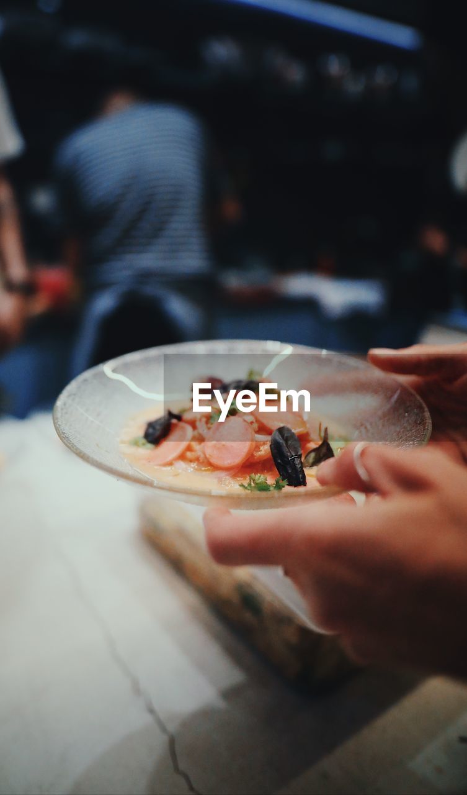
Question: Estimate the distance that separates the blurred person in background located at (136, 223) and point (65, 669). Reply in plain English.
Answer: Straight-line distance, the blurred person in background located at (136, 223) to point (65, 669): 129 cm.

Question: What's the extra depth of point (35, 373) beyond the blurred person in background located at (136, 223)? Reply in plain English.
Answer: Measured from the camera, point (35, 373) sits behind the blurred person in background located at (136, 223) by 58 cm.

Question: Figure out whether point (65, 669) or point (157, 323) is nearer the camera. Reply in plain English.
Answer: Depth-wise, of point (157, 323) and point (65, 669), the nearer is point (65, 669).

Question: How far from point (157, 323) is point (156, 189)? Reply in plain English.
Answer: From point (156, 189) to point (157, 323) it is 37 cm.

